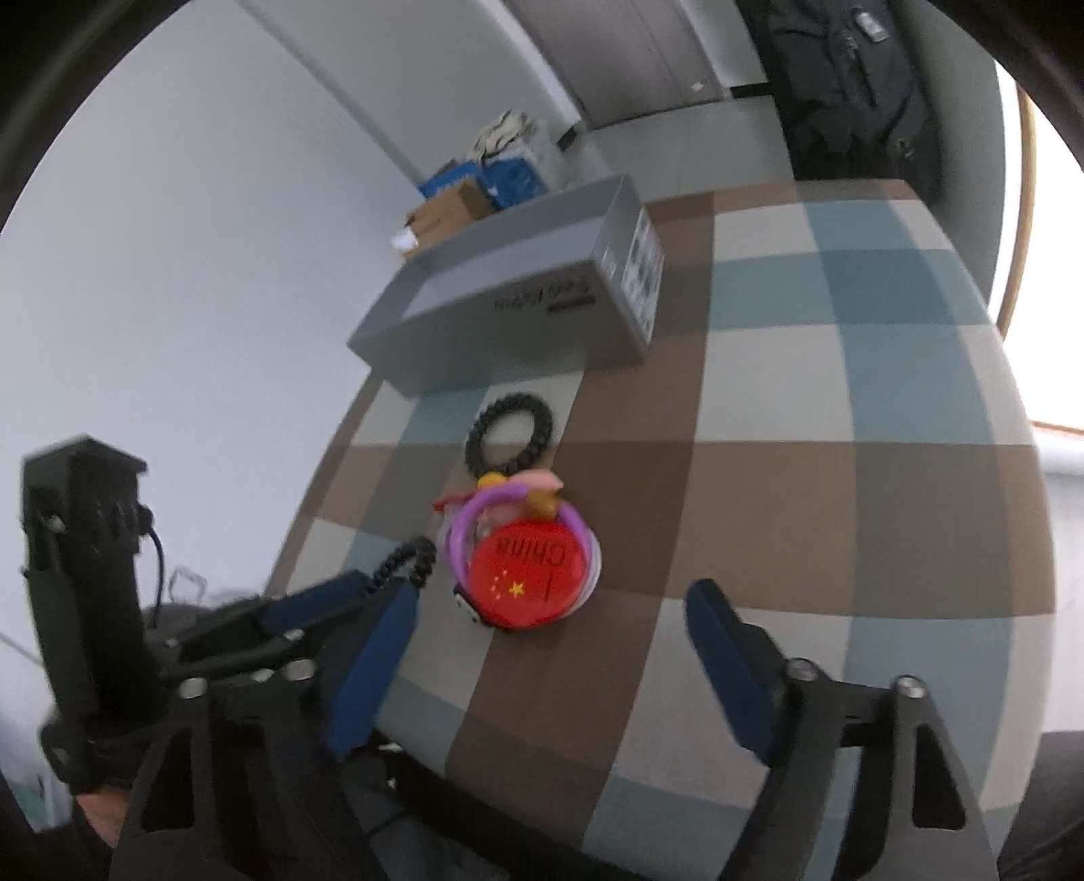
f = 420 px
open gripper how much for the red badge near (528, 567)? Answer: 0.040 metres
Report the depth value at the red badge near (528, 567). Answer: 0.137 metres
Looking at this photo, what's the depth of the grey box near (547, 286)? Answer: 0.162 metres
